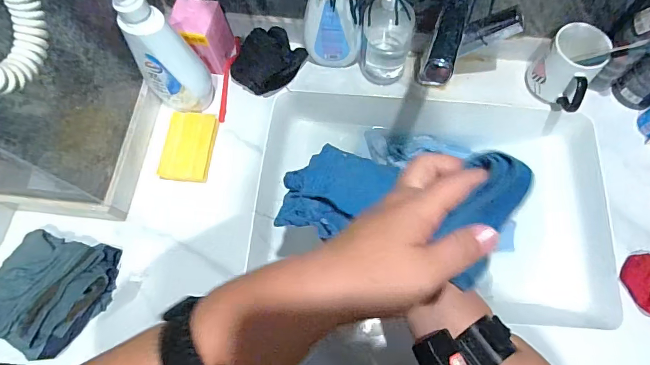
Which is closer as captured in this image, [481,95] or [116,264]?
[116,264]

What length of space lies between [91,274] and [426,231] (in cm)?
47.8

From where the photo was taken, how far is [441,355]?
312mm

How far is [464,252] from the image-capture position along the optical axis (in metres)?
0.23

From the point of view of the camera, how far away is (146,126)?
627mm

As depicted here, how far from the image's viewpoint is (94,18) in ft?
1.67

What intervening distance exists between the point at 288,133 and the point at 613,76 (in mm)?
536

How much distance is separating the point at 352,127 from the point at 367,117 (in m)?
0.03

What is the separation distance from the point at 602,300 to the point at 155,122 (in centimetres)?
72.8

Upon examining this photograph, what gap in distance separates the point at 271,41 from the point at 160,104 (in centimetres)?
20.5

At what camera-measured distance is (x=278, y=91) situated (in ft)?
2.17

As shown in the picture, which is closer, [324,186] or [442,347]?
[442,347]

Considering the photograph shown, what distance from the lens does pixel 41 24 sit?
358 millimetres

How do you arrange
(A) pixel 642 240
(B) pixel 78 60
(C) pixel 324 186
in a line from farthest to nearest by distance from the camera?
(A) pixel 642 240 → (B) pixel 78 60 → (C) pixel 324 186

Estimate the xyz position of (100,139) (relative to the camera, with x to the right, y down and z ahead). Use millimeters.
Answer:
(-295, -58, 541)

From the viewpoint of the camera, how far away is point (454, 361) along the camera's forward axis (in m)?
0.31

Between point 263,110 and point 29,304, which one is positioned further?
point 263,110

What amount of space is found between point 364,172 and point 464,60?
402 mm

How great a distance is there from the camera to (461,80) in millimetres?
665

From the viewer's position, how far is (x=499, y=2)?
0.57m

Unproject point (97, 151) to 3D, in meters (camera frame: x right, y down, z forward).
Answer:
(-0.297, -0.041, 0.539)

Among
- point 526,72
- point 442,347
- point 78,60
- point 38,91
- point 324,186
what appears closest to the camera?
point 442,347

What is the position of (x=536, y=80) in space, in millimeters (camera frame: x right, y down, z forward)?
(348, -169, 627)
